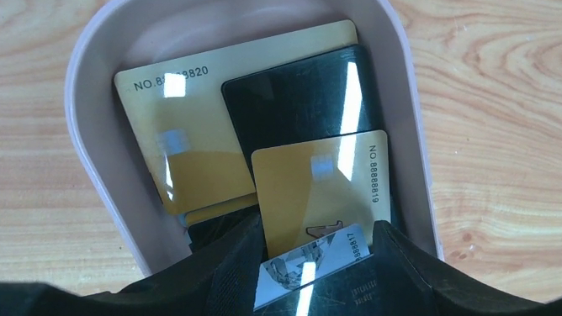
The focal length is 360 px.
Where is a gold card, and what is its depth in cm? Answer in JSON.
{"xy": [321, 178], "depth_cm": 13.8}
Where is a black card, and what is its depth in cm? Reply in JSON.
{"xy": [304, 102], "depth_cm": 13.1}
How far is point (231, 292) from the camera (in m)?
0.093
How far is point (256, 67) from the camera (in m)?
0.129
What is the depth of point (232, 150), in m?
0.133
